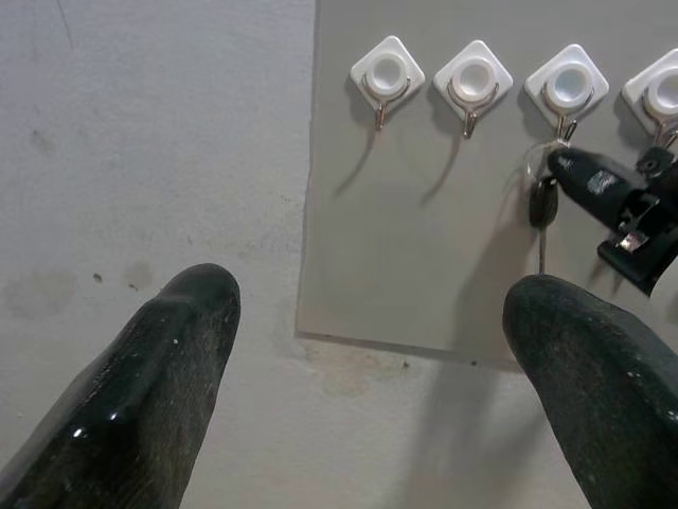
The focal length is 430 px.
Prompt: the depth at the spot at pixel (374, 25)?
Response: 298 mm

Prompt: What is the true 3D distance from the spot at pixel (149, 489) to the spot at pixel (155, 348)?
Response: 20 mm

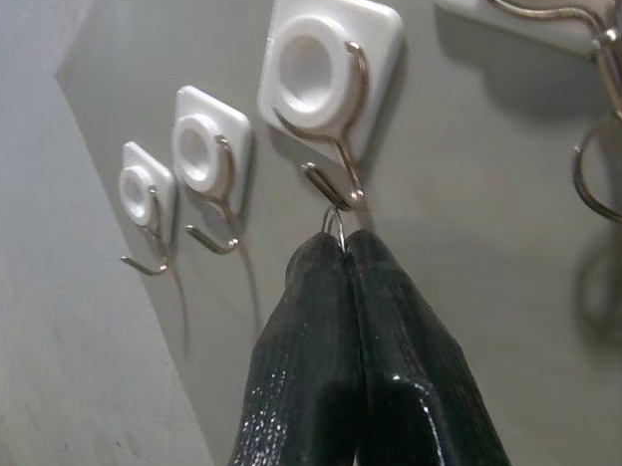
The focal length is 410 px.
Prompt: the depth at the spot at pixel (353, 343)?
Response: 63 mm

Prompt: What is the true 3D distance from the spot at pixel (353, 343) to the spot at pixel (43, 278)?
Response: 444 mm

